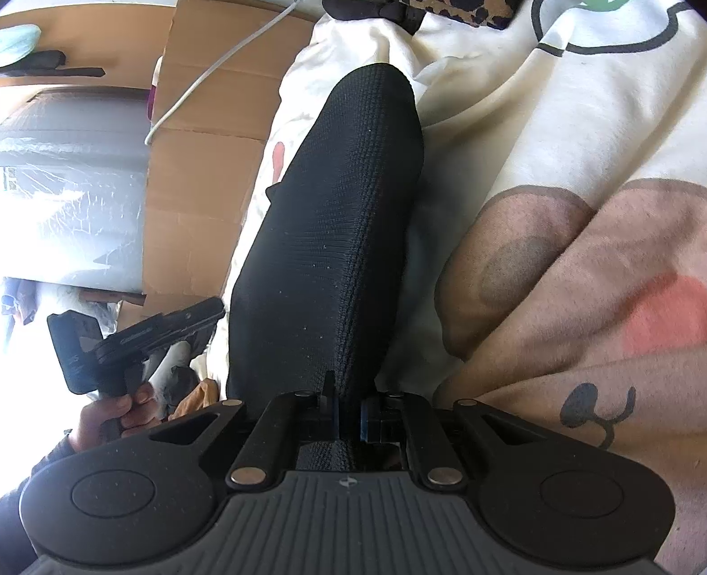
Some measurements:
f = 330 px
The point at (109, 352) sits 0.234 m from the camera.
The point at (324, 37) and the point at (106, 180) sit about 0.538 m from each other.
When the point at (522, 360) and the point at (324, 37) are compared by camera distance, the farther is the point at (324, 37).
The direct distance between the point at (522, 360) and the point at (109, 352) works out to 0.309 m.
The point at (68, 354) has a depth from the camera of 0.224 m.
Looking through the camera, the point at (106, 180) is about 0.525 m away.
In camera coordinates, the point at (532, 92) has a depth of 0.104 m.
